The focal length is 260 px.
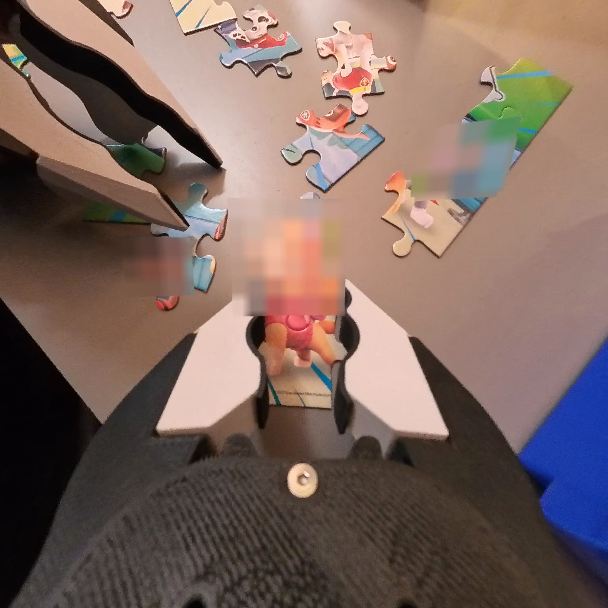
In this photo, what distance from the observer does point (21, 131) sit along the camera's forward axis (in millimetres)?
101

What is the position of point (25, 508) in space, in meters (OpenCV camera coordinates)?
(-0.194, 0.142, 0.177)

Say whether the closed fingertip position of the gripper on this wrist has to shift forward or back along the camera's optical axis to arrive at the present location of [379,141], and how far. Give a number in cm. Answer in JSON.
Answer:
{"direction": "forward", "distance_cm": 2.6}

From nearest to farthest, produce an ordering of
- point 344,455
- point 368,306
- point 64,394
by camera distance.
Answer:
point 368,306 < point 344,455 < point 64,394

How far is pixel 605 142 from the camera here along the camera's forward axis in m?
0.176

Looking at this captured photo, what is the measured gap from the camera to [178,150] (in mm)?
178

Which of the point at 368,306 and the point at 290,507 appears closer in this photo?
the point at 290,507

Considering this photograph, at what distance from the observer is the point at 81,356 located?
147mm

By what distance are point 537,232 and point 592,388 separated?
3.72 inches

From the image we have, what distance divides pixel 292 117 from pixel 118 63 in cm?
10.2

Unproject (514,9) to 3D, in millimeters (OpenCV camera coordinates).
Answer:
(168, -235, 204)

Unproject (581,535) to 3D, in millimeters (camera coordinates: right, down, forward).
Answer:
(91, 76, 83)

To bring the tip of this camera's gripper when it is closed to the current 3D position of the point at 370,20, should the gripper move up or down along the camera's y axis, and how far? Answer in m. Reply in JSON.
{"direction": "up", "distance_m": 0.211}

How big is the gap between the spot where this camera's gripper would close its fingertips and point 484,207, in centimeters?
12.9

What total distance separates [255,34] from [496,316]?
269mm

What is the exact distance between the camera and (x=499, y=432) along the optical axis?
0.062 m

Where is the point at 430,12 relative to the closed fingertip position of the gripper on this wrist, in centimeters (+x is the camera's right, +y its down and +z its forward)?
(10.1, -21.9, 5.1)

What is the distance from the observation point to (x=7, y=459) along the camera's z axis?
167mm

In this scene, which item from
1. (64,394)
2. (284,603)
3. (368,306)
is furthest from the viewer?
(64,394)

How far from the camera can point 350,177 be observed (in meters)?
0.173

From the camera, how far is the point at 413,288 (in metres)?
0.156

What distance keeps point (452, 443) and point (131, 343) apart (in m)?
0.163

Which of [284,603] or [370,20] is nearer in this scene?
[284,603]

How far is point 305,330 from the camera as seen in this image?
149mm

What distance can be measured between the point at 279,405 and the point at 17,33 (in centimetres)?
22.1

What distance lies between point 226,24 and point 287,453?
0.312m

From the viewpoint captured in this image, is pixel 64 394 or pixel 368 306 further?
pixel 64 394
